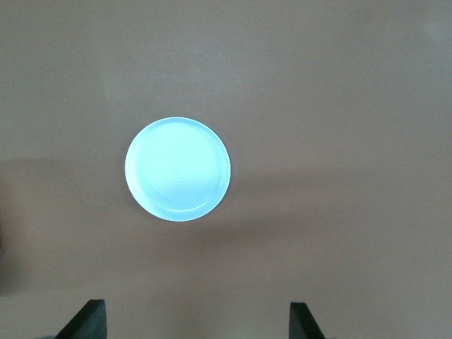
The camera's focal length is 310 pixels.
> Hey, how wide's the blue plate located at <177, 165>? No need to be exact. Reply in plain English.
183 millimeters
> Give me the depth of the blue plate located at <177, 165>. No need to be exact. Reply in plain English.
It's roughly 558 millimeters from the lens.
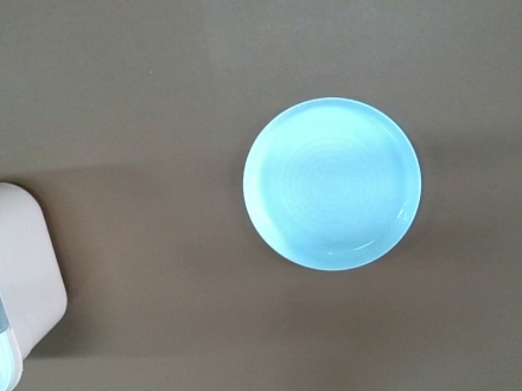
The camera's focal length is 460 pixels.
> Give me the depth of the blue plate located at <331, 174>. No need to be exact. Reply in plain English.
It's roughly 485 millimeters from the lens.
